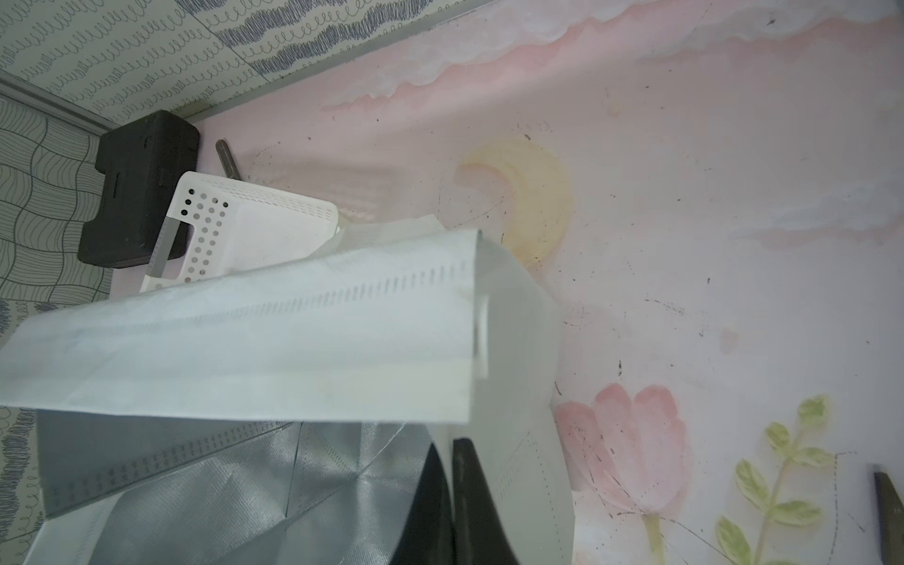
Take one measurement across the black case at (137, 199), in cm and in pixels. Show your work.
Physical size ≈ 24.5 cm
Opposite edges: (125, 266), (155, 112)
Size in pixels = √((155 − 125)² + (266 − 112)²) = 157 px
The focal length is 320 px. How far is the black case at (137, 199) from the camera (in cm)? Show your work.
Depth = focal length × physical size ÷ size in pixels = 320 × 24.5 ÷ 157 = 49.9 cm
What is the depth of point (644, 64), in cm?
33.0
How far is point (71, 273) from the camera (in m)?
0.595
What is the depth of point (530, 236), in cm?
34.1
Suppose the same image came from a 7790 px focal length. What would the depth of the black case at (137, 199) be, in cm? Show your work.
Depth = focal length × physical size ÷ size in pixels = 7790 × 24.5 ÷ 157 = 1215.6 cm
